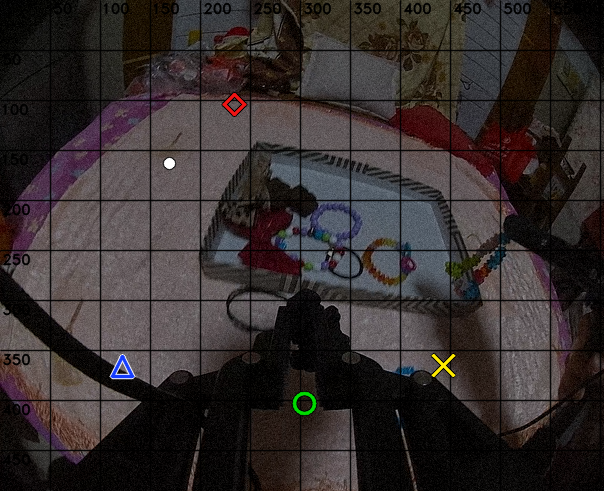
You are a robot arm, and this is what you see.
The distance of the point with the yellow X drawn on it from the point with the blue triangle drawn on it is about 0.334 m.
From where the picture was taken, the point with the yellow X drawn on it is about 0.207 m away.
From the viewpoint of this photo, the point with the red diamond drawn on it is 0.505 m away.
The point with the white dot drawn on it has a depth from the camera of 0.323 m.
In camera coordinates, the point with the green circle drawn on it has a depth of 0.170 m.
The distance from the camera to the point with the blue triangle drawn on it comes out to 0.147 m.
